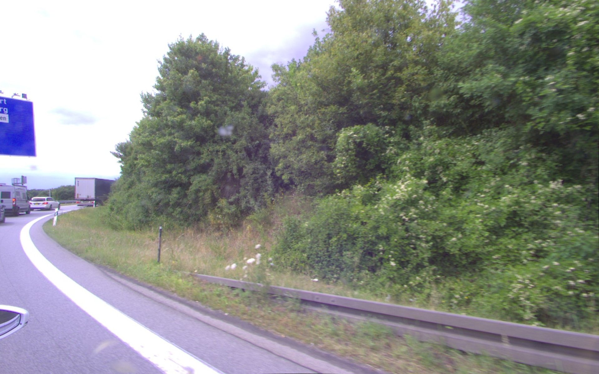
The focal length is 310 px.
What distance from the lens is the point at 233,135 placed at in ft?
42.1

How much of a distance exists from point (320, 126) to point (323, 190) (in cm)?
192

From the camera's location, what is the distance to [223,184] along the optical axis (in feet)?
40.9

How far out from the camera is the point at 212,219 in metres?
11.2

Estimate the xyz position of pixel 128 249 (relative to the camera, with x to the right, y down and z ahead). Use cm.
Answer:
(-421, 135, 752)

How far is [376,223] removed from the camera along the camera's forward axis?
641 centimetres

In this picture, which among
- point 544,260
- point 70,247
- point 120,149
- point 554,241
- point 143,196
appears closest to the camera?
point 554,241

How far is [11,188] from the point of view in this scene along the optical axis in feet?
80.2

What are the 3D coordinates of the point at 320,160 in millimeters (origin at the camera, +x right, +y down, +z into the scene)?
(646, -982, 9650)

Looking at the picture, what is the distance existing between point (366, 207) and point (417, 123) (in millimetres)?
2884

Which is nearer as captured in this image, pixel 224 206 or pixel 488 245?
pixel 488 245

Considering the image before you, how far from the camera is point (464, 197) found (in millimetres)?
6700

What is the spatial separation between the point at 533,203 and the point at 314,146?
728 cm

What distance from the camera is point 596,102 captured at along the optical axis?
14.2 ft

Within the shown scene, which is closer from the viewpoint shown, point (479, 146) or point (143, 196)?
point (479, 146)

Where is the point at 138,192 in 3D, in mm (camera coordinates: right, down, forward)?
(-7846, -30, 14922)

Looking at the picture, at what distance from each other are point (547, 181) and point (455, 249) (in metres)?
2.07

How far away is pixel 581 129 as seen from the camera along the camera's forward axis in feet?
15.0

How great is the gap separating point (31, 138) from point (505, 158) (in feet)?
136

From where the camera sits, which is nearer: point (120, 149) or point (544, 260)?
point (544, 260)

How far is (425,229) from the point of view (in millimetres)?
5975

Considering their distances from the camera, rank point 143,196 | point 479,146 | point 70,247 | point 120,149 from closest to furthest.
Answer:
point 479,146 → point 70,247 → point 143,196 → point 120,149

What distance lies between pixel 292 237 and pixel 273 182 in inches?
190
